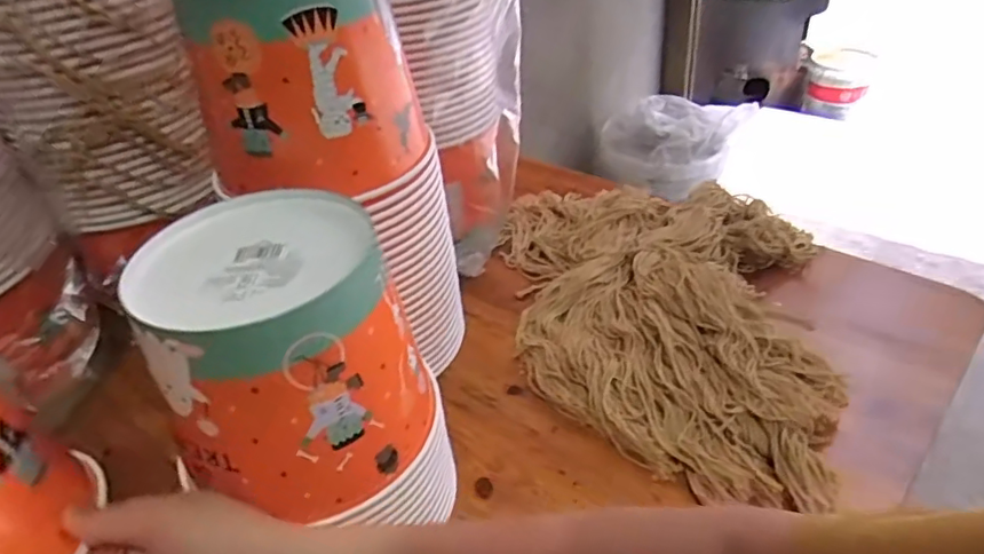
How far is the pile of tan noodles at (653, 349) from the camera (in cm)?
59.1
